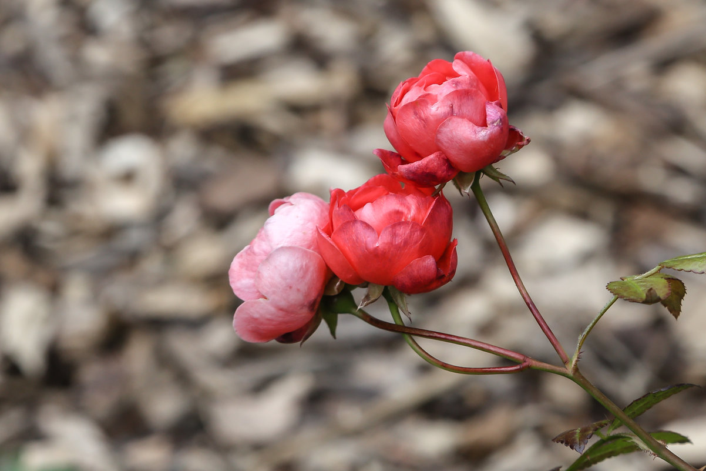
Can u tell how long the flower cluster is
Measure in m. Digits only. 0.089
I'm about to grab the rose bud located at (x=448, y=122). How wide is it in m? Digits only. 0.036
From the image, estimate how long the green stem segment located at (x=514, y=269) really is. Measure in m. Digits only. 0.050
